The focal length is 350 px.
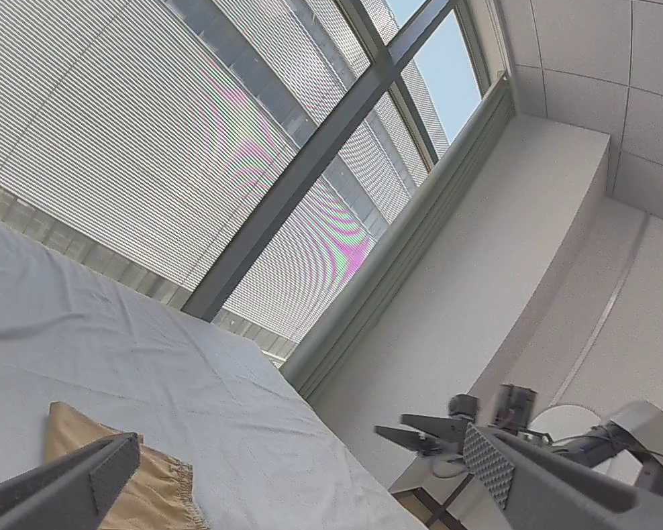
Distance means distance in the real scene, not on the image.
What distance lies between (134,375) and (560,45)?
2860 mm

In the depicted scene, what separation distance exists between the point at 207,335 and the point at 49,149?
956 millimetres

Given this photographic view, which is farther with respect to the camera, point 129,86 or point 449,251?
point 449,251

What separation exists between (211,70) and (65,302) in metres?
1.026

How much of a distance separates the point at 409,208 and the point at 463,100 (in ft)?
3.446

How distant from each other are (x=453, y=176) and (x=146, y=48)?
6.588 ft

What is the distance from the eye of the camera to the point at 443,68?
7.056ft

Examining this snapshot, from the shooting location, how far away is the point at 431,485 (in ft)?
7.485

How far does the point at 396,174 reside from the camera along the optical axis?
220.3cm

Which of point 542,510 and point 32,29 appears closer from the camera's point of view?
point 542,510

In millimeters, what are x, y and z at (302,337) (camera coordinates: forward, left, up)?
(2109, 176, -448)

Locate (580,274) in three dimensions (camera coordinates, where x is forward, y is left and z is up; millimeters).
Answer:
(2590, -2080, -84)

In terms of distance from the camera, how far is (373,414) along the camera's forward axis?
2112mm

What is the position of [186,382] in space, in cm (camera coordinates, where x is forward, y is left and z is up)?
(92.4, 41.4, -34.3)

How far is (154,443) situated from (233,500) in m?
0.199

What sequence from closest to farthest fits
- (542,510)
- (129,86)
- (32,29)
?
(542,510) → (32,29) → (129,86)

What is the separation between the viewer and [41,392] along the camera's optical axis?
1.525ft

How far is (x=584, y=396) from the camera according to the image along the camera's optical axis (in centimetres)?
220.5

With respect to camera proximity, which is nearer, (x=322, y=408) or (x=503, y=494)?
(x=503, y=494)

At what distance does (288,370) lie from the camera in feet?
6.792

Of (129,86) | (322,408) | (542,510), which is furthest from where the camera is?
(322,408)

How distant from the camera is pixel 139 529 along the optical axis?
0.353 m

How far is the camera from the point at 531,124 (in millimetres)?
2543
